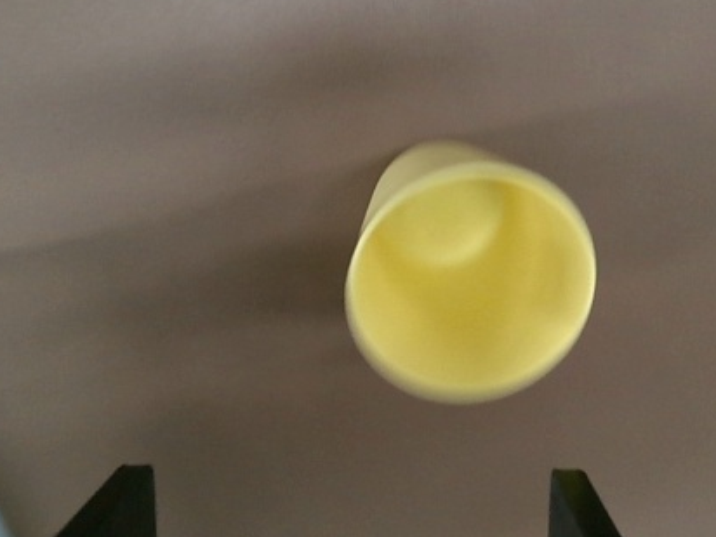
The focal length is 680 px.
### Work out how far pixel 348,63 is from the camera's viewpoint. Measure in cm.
Somewhere near 26.2 cm.

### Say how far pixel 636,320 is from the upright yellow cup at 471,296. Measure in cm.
9.3 cm or so.

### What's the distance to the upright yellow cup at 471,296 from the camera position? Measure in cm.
About 27.3 cm.

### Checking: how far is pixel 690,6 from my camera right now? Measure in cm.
Pixel 690,6 sits about 25.4 cm away.

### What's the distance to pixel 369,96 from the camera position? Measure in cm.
Close to 26.7 cm.

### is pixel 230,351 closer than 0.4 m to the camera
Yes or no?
Yes

